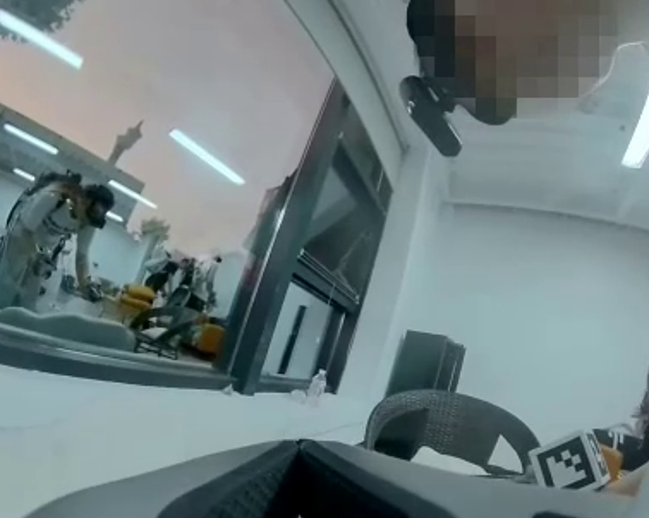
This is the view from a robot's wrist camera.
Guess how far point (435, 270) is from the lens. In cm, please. Roughly 285.3 cm.
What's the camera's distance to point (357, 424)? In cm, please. About 150.4 cm.
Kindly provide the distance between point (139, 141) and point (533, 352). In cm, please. About 325.0 cm.
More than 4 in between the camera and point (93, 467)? Yes
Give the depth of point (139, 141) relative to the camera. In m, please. 0.793 m from the camera.
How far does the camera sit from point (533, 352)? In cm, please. Maybe 209.6 cm.
